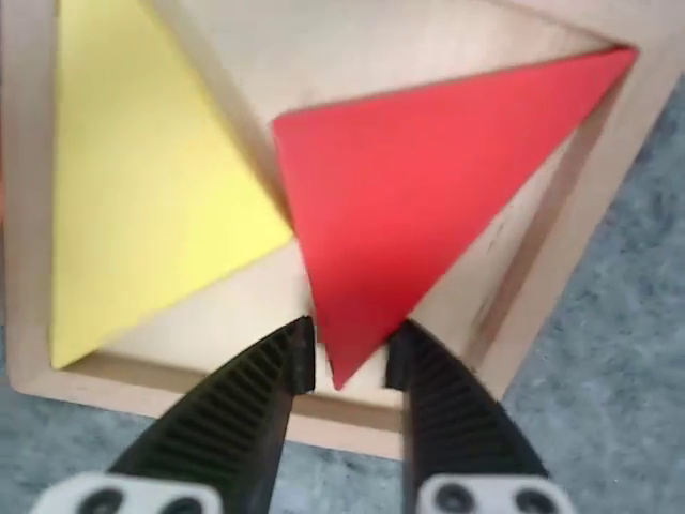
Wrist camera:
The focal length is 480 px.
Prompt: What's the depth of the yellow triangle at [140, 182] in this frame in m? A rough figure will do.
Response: 0.10

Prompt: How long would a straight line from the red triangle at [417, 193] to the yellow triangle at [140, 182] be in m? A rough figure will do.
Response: 0.06

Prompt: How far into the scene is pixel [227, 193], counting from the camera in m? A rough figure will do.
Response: 0.10

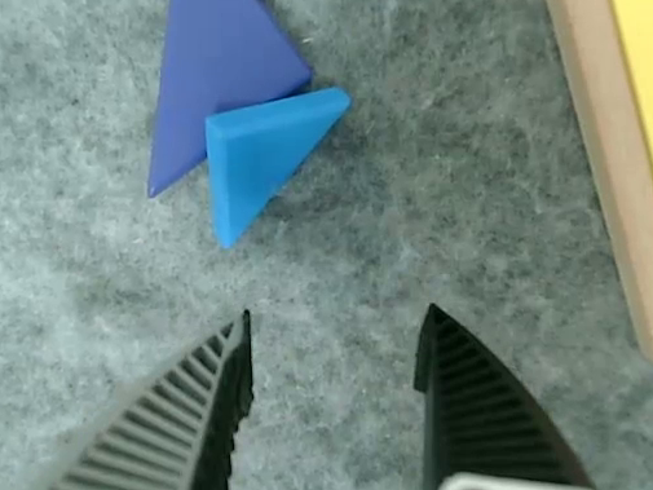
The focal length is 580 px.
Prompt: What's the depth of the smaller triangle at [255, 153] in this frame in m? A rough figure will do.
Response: 0.13

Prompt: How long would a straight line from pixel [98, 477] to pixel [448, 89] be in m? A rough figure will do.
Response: 0.12

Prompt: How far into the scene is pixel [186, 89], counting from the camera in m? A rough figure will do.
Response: 0.14

